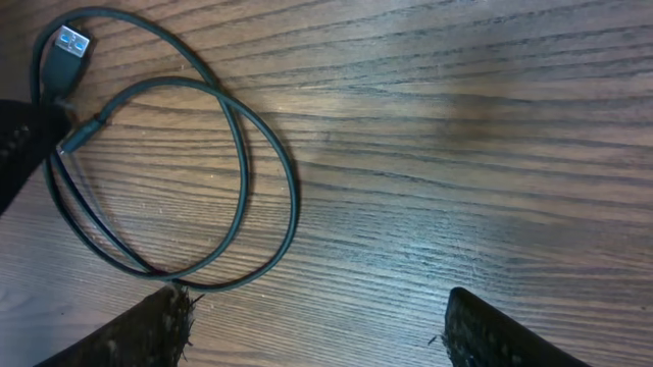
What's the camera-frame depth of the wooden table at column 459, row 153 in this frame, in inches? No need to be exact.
5
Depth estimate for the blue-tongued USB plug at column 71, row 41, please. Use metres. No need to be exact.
0.17
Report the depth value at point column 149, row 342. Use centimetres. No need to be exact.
8
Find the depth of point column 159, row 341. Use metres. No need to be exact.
0.08
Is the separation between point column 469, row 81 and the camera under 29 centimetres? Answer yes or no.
Yes
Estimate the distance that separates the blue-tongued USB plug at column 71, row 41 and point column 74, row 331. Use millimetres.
249
